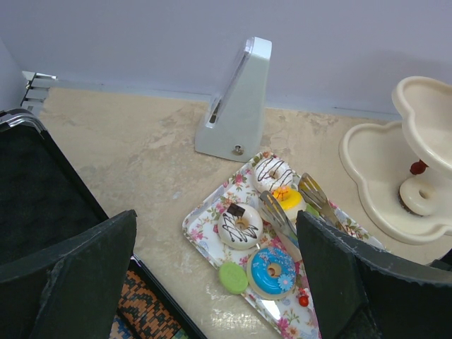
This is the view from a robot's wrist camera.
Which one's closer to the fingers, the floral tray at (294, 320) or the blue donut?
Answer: The blue donut.
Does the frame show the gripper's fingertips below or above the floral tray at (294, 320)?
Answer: Above.
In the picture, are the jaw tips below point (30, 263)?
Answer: No.
